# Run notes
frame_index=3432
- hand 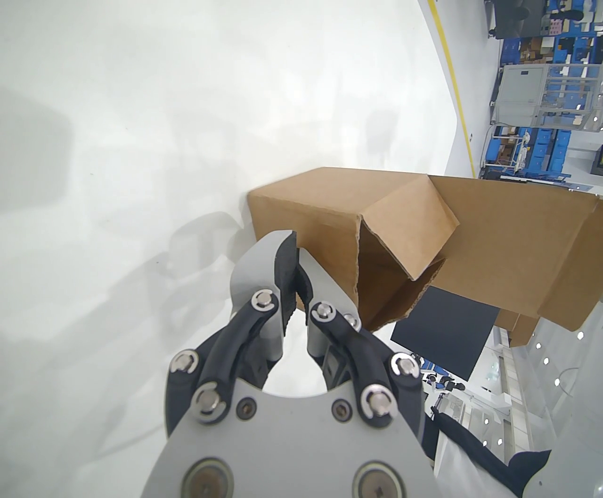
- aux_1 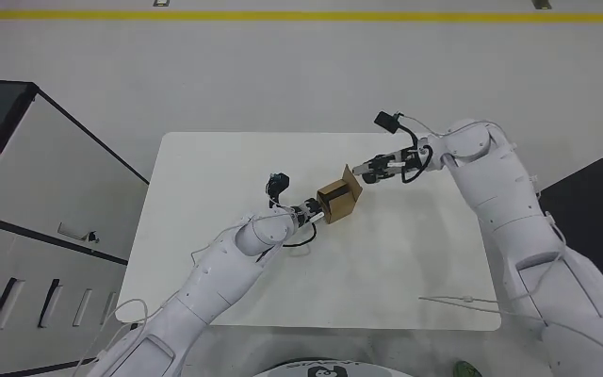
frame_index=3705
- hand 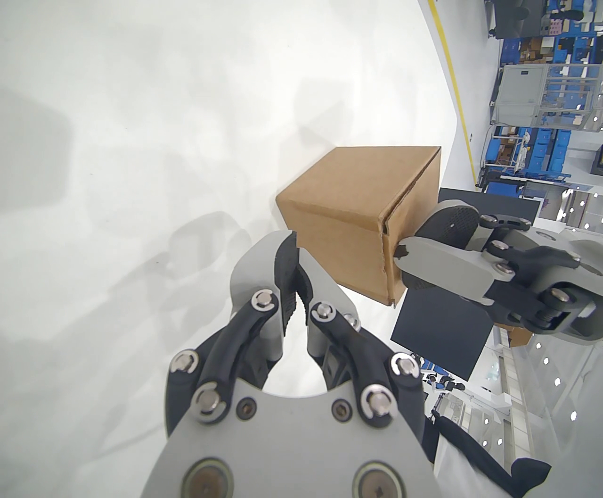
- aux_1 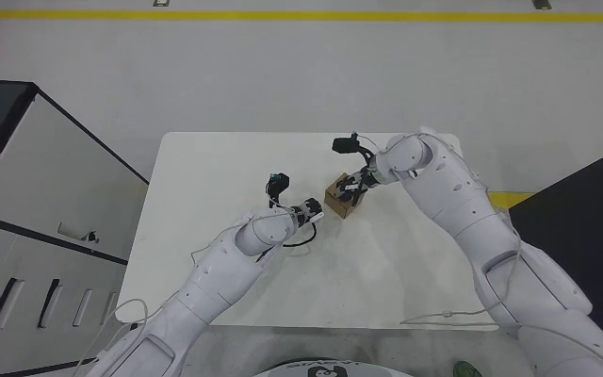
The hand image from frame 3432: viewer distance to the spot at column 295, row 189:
5.2 inches
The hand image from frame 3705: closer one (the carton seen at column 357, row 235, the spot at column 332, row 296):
the spot at column 332, row 296
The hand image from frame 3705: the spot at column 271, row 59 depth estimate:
5.0 inches
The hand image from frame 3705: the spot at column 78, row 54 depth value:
2.8 inches
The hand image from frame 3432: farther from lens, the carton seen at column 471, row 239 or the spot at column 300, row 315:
the spot at column 300, row 315
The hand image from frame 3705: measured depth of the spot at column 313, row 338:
3.3 inches
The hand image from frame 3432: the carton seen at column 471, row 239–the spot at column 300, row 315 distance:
6.2 inches
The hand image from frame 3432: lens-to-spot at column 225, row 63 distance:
4.3 inches
